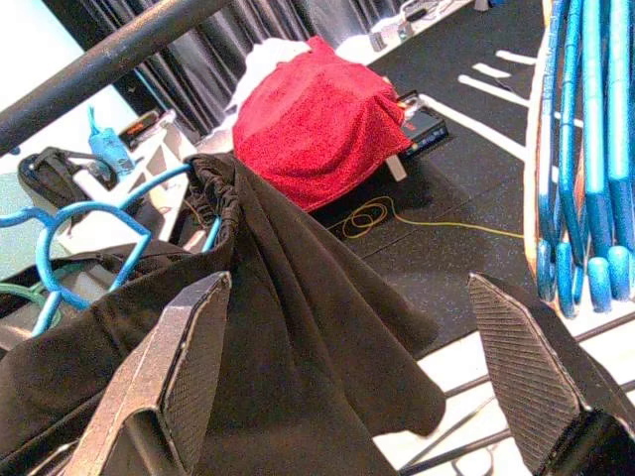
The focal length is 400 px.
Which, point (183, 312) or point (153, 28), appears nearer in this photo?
point (183, 312)

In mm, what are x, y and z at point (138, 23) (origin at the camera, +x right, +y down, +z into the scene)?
(-127, -146, 282)

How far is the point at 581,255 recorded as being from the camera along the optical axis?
18.1 cm

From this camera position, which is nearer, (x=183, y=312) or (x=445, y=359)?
(x=183, y=312)

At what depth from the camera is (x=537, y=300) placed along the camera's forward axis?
3.42 inches

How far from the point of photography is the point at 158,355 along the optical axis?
7.6cm

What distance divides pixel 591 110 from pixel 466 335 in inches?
30.99

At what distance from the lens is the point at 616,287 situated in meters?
0.173

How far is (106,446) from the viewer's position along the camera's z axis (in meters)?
0.062

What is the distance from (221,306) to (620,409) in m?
0.083

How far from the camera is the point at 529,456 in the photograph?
0.270 feet

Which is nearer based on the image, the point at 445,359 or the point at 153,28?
the point at 153,28

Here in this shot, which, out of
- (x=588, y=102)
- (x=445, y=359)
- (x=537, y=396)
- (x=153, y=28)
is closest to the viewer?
(x=537, y=396)

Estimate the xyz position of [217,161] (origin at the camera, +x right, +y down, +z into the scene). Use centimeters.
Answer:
(-8.6, -5.9, 34.3)

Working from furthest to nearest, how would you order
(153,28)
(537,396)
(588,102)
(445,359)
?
(445,359) > (153,28) > (588,102) > (537,396)

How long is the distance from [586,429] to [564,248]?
134 millimetres

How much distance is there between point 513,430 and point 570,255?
121 mm

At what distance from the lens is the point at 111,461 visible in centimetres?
6.2

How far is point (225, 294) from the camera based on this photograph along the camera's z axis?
0.105m

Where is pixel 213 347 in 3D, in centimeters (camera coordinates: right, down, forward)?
(-2.4, 2.7, 9.2)

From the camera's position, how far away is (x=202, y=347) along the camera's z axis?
0.279ft
